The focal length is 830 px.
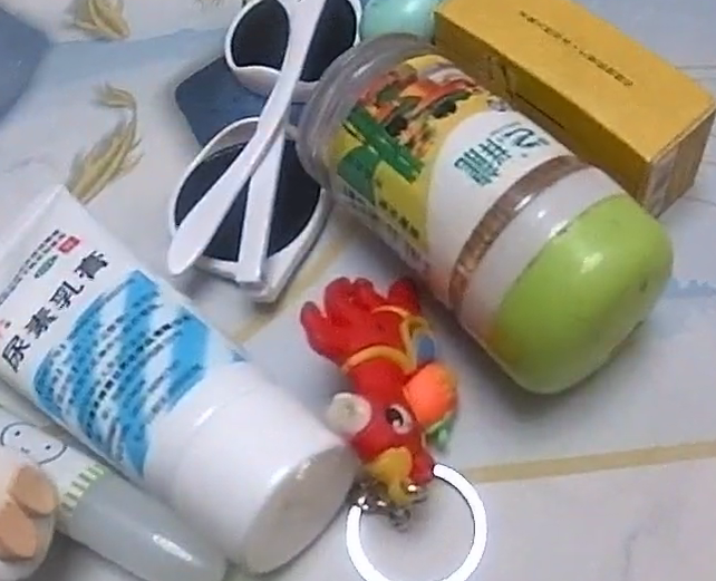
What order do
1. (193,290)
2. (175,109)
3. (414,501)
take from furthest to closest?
(175,109)
(193,290)
(414,501)

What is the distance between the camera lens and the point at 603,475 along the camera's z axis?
17.5 centimetres

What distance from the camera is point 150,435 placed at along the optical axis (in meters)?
0.16

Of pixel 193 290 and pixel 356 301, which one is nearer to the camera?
pixel 356 301

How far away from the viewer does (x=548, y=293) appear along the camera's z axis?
15.6 cm

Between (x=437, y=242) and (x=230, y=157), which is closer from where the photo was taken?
(x=437, y=242)

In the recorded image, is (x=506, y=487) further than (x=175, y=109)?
No

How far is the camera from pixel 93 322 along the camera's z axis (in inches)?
7.02

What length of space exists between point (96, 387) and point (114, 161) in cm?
9.2

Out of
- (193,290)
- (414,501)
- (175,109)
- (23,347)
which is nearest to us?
(414,501)

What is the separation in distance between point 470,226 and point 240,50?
0.385 feet

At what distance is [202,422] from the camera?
6.10 inches

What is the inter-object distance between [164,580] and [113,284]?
6.8 centimetres

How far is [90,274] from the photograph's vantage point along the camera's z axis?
189mm

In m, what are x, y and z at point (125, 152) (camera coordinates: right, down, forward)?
(-0.067, -0.042, 0.237)

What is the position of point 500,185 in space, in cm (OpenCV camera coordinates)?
(2.8, -2.1, 16.2)

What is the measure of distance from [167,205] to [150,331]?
6.2cm

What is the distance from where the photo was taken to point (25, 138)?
246 mm

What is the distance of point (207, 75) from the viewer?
248mm

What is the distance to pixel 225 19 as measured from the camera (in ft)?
0.86

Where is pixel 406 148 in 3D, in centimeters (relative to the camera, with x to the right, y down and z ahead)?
(1.1, -3.0, 17.3)

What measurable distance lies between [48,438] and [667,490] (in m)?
0.14

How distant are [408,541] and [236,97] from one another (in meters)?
0.14
